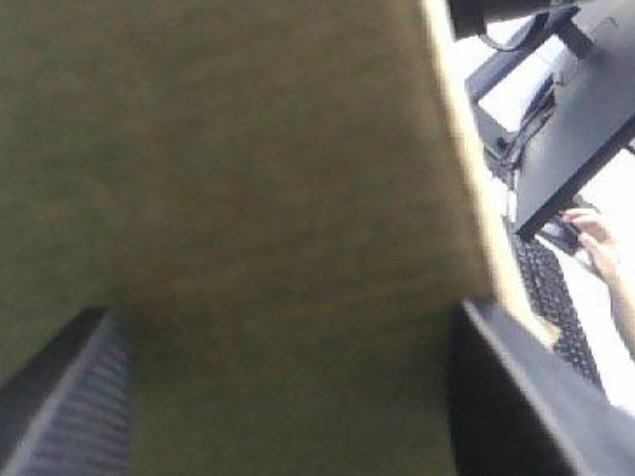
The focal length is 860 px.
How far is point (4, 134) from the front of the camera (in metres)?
0.110

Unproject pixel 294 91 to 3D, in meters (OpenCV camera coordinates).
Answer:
(-0.003, -0.018, 0.105)

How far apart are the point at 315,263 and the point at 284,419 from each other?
0.083ft

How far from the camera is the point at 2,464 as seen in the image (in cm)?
8.0

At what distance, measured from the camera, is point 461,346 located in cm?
11.3

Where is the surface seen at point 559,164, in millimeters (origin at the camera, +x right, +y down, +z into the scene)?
(279, -86, 1005)

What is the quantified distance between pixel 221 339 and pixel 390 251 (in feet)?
0.088

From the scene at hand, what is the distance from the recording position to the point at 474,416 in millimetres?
111

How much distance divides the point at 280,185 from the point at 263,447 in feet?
0.135

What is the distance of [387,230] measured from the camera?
0.369ft

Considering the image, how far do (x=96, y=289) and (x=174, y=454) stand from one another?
2.8 cm

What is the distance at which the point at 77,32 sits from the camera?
0.103 m

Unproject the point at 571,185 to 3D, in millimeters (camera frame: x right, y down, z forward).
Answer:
(275, -59, 948)

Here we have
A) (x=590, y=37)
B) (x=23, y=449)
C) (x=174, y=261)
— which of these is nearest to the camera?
(x=23, y=449)

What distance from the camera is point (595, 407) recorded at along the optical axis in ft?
0.299

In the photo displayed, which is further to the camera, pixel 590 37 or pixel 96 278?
pixel 590 37

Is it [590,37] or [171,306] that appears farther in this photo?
[590,37]

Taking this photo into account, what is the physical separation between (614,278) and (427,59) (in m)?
1.442

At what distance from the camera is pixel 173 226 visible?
114 mm

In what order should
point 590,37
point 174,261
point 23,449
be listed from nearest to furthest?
point 23,449
point 174,261
point 590,37

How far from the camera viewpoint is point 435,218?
11.1 centimetres

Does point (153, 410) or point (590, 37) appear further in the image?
point (590, 37)
